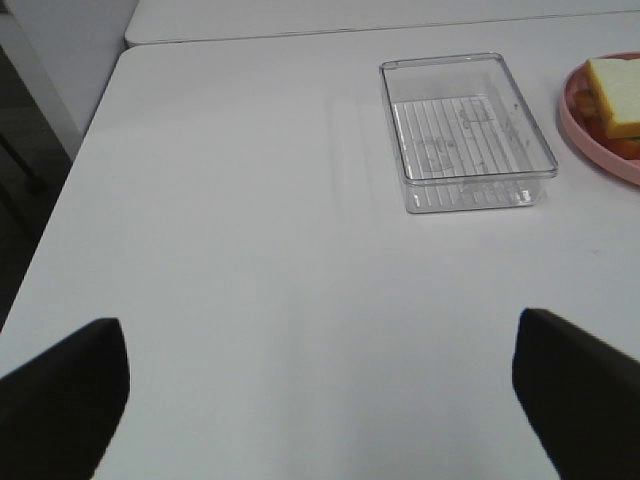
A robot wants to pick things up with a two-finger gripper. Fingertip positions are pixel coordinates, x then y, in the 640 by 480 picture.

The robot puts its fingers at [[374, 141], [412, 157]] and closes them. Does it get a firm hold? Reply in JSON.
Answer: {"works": false, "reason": "off_balance"}

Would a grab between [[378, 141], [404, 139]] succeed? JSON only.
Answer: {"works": true}

